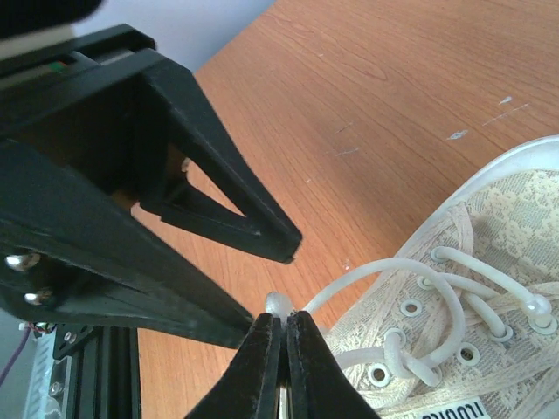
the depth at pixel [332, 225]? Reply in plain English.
Roughly 26.3 centimetres from the viewpoint.

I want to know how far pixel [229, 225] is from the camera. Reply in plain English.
13.3 centimetres or so.

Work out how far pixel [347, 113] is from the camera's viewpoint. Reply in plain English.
Maybe 31.8 centimetres.

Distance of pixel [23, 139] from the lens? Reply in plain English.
Roughly 8.3 centimetres from the viewpoint.

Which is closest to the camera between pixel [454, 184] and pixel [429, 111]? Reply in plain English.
Pixel [454, 184] is the nearer one.

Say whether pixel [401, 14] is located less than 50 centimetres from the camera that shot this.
Yep

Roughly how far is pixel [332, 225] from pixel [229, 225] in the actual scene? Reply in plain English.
I'd say 14.3 centimetres.

